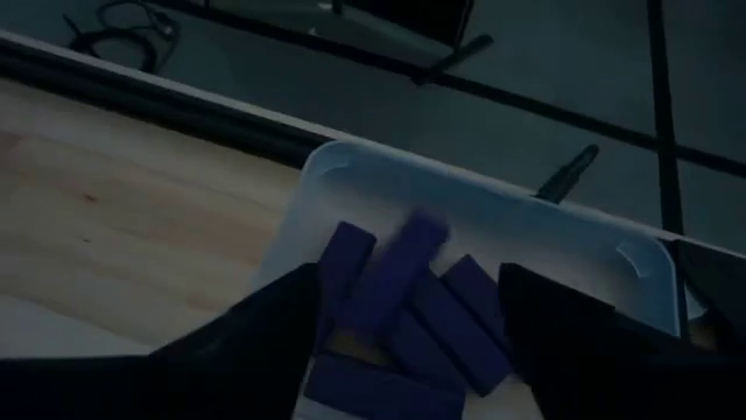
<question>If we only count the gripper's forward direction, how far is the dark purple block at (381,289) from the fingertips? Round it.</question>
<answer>6cm</answer>
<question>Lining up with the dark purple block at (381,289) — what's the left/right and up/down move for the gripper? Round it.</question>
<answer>left: 1cm; down: 4cm</answer>
